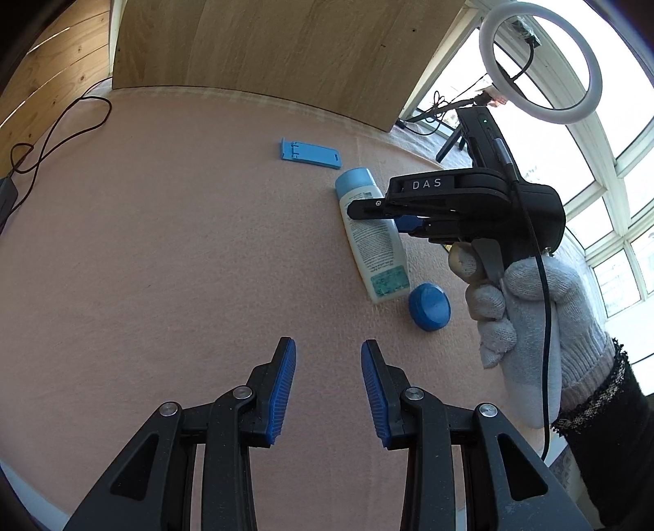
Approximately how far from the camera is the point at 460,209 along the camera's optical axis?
140mm

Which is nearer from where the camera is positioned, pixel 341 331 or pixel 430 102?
pixel 341 331

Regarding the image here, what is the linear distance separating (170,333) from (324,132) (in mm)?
321

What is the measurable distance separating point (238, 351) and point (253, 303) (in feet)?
0.128

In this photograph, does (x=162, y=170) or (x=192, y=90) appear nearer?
(x=162, y=170)

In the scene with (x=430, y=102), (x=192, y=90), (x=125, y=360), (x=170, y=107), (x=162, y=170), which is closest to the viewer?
(x=125, y=360)

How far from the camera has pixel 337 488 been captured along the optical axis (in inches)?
5.63

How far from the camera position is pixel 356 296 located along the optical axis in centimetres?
22.3

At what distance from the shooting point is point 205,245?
0.627 ft

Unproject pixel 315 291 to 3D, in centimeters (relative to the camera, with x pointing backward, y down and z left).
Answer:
(-21.0, 1.1, 1.1)

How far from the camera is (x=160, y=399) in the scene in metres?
0.130

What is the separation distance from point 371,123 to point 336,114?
0.216ft

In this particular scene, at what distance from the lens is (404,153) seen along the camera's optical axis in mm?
376

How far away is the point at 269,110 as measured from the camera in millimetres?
308

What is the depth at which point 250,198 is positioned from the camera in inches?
8.95

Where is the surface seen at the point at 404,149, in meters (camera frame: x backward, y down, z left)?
(-0.378, -0.223, -0.130)

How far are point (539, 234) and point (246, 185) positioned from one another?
252 millimetres
